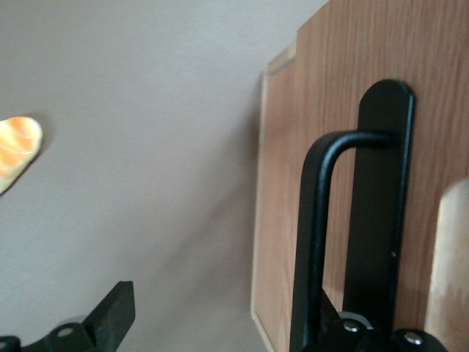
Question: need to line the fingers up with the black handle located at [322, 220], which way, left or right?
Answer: right

